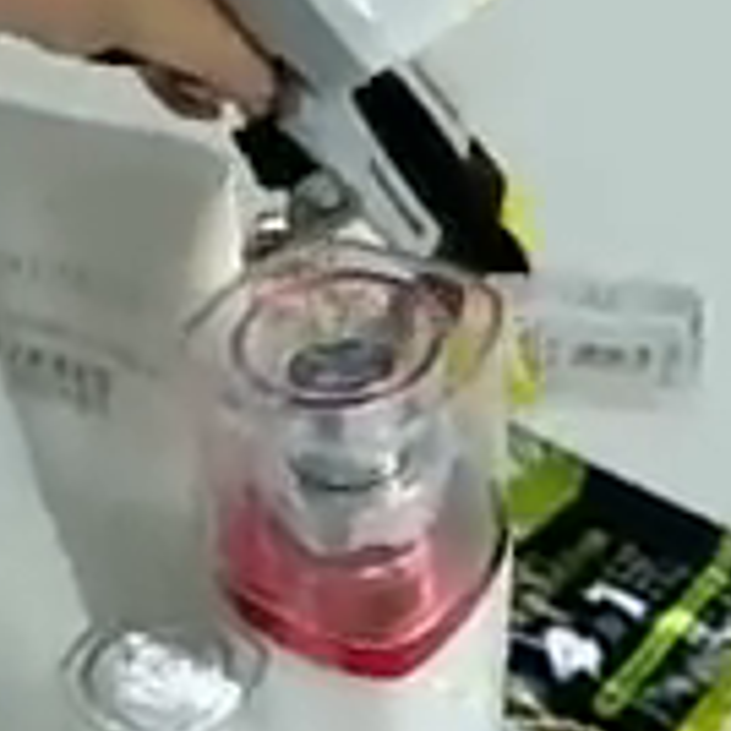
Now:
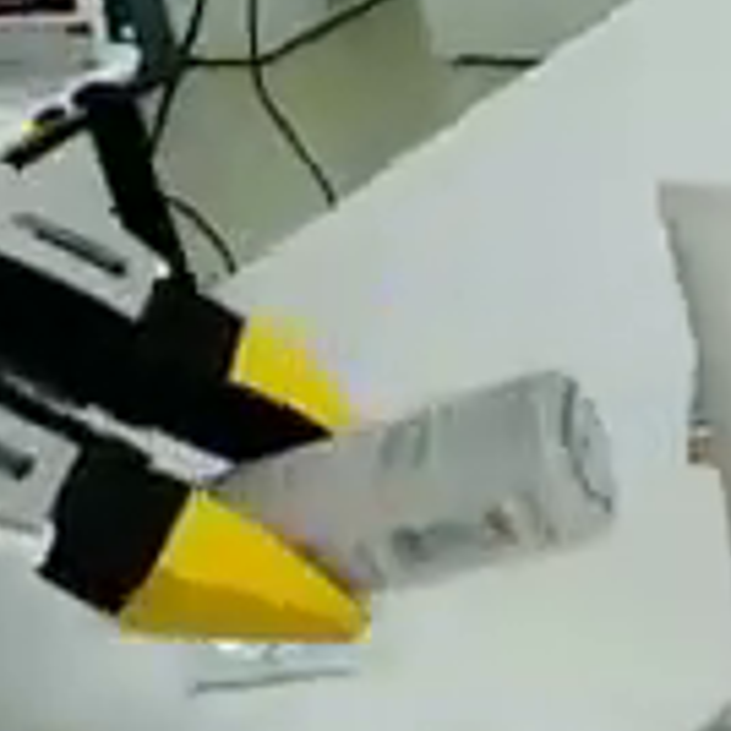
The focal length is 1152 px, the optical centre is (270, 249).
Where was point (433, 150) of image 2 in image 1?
out of view
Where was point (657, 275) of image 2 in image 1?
hidden
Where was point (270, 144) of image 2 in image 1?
out of view
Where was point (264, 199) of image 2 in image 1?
hidden
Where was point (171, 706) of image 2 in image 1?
out of view
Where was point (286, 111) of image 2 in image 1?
out of view
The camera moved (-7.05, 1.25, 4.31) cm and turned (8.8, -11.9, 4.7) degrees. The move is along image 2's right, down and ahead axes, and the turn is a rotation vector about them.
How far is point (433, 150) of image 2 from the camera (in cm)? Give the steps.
In image 1: out of view, so can't triangulate
Depth ~ 70.5 cm
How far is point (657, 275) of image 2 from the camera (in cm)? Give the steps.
In image 1: hidden, so can't triangulate
Depth ~ 48.9 cm
